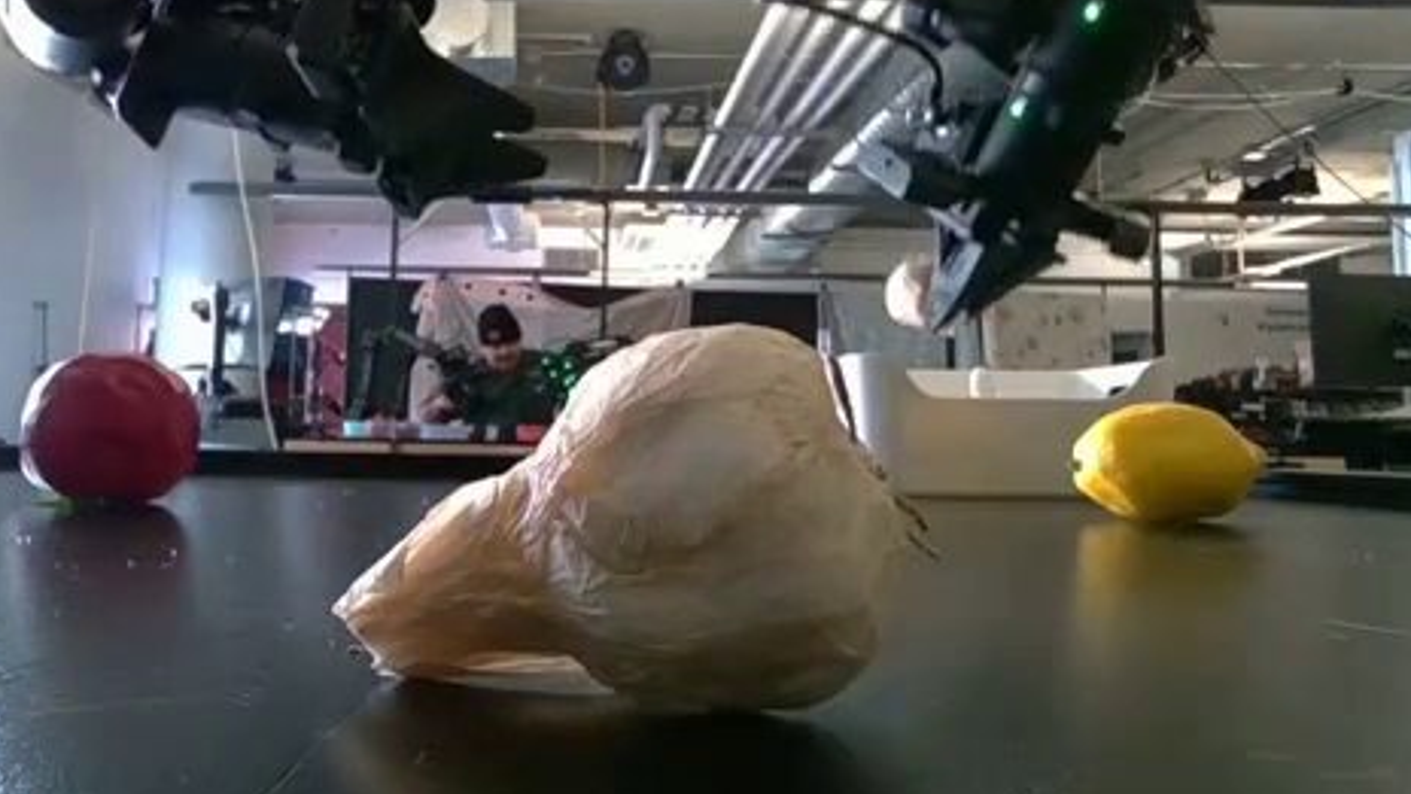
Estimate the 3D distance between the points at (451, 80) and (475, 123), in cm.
2.4
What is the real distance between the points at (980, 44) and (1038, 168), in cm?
8.3
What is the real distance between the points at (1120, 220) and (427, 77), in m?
0.407
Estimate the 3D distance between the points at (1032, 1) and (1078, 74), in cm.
5.2
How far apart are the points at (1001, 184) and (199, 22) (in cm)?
44.0
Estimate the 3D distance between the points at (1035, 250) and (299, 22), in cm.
41.8
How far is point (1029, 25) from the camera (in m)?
0.557
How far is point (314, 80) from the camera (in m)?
0.420
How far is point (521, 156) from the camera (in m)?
0.526
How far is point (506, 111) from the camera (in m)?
0.471
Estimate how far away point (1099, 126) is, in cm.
53.4
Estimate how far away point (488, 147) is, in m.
0.532
